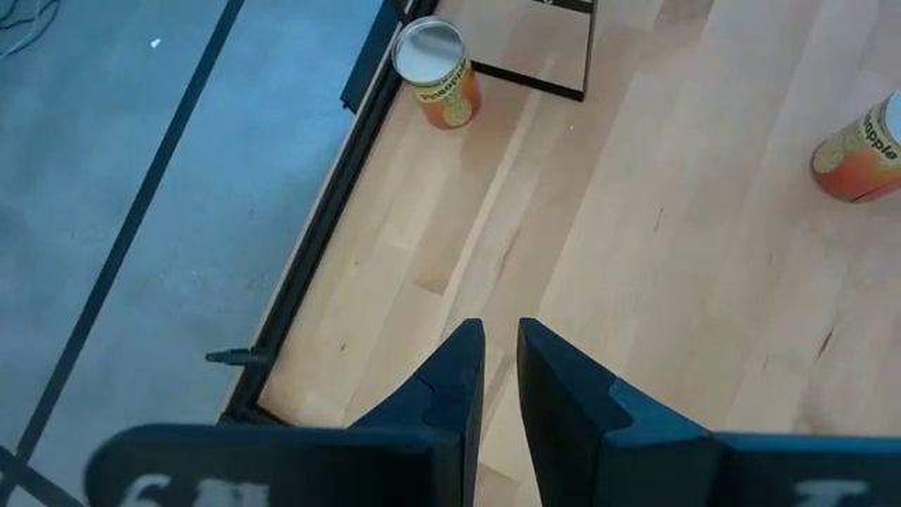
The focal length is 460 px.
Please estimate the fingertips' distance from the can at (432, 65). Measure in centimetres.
36.4
